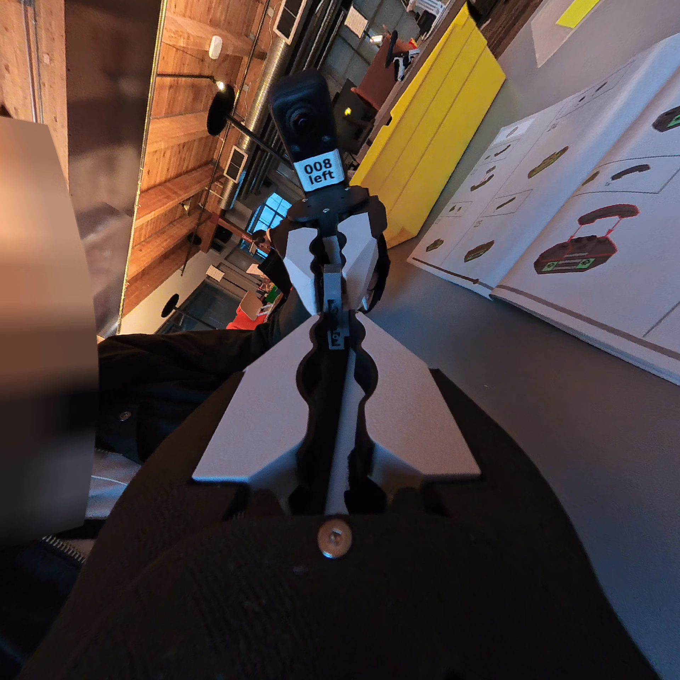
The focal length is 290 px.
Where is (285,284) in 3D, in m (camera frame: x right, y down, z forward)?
(-0.489, -0.498, 2.548)

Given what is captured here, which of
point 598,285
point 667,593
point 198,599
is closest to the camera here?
point 198,599

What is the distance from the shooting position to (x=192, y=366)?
0.43 meters

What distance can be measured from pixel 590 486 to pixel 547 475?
0.048 ft

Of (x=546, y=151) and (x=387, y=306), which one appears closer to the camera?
(x=546, y=151)

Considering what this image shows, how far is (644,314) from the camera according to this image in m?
0.11

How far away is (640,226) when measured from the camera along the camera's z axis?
0.12 m

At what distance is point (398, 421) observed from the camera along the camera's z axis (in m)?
0.08

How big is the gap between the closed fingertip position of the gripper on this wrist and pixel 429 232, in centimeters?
26.5

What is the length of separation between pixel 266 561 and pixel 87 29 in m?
3.66

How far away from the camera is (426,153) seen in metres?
0.37

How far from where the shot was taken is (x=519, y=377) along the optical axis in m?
0.15

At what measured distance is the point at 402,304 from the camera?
319 mm

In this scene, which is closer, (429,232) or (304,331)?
(304,331)

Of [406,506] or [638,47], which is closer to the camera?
[406,506]

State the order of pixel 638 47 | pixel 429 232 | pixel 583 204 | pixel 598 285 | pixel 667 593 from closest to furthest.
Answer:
pixel 667 593
pixel 598 285
pixel 583 204
pixel 638 47
pixel 429 232

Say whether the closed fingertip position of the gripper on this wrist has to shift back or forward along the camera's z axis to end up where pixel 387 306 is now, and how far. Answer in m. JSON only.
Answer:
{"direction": "forward", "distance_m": 0.202}

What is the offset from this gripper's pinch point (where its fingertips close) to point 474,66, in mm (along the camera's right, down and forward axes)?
(180, -349, 225)

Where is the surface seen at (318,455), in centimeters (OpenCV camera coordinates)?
(-2.1, 10.9, 27.1)

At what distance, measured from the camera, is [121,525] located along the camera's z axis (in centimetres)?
5.6

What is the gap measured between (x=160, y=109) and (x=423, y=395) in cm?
590.6

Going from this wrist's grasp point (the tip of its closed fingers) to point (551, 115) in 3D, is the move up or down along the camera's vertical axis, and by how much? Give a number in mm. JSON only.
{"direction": "up", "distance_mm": 186}

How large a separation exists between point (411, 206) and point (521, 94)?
0.17 m

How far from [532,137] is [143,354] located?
51.3cm

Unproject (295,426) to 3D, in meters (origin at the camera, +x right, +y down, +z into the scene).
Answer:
(-0.012, 0.023, 0.076)

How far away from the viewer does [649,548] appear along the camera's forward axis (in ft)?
0.28

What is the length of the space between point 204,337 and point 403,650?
1.606 ft
